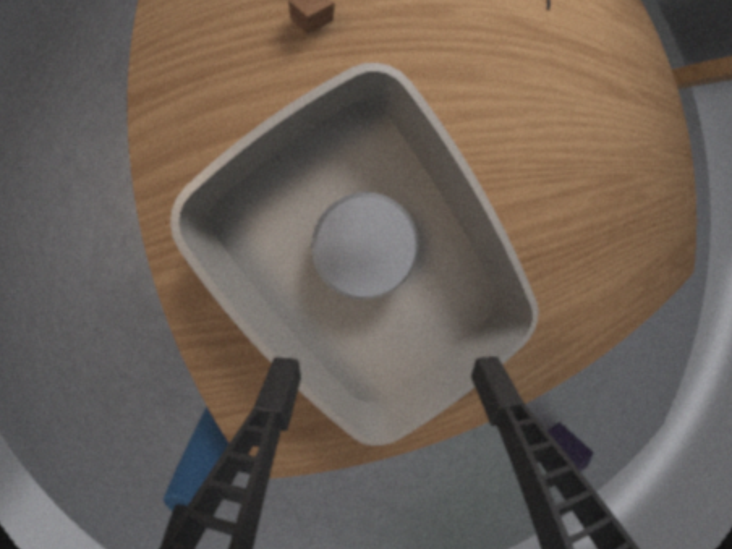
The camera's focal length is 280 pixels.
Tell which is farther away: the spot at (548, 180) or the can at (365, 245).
The spot at (548, 180)
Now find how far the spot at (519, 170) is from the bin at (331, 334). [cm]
25.9 centimetres
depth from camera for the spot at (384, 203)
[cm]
20.7 centimetres
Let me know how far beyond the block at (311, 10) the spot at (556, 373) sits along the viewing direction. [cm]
16.8 centimetres
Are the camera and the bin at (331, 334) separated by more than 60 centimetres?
No
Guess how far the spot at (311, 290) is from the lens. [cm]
24.9 centimetres
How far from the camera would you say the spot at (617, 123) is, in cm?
26.8 centimetres
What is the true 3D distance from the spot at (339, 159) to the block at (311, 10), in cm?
14.8 centimetres
